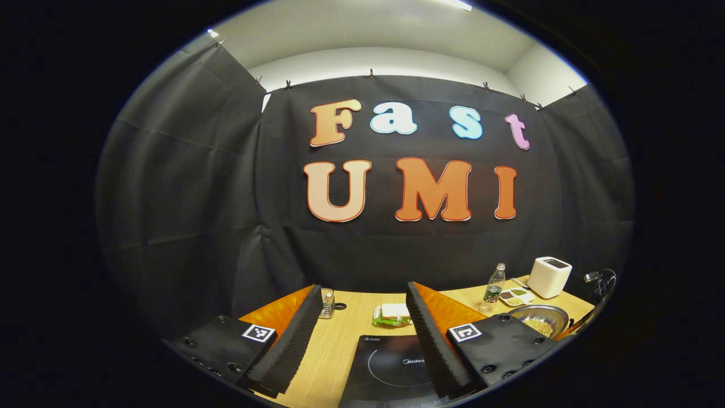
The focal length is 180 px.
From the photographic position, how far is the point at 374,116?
742 millimetres

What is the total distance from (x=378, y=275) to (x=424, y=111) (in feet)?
2.90

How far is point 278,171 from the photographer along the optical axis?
0.79 metres

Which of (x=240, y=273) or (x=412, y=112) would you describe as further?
(x=412, y=112)

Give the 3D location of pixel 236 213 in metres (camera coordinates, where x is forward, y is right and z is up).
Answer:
(0.602, -0.510, -0.040)

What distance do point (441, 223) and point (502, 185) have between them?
1.248 ft

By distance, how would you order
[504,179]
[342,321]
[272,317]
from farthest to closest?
[504,179]
[342,321]
[272,317]

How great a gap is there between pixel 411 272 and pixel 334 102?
3.251 ft

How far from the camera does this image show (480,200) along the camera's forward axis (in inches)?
26.79

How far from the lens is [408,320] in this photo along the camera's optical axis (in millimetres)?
455

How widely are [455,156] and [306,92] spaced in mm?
858

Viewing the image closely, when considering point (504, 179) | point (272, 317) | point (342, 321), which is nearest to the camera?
point (272, 317)

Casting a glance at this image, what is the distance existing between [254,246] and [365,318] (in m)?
0.56

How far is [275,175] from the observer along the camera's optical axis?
78.8cm

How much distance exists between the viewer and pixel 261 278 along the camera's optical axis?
2.152ft

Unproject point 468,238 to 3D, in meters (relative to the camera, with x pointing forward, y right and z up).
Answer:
(0.694, 0.466, -0.170)

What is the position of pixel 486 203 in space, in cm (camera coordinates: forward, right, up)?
(67.7, 55.2, 0.4)

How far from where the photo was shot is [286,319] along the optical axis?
7.8 centimetres

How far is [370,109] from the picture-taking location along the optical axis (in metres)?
0.74

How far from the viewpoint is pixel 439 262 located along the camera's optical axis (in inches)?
28.26

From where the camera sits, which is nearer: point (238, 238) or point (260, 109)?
point (238, 238)

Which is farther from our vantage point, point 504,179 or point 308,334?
point 504,179

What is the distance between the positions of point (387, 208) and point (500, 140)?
2.290 ft
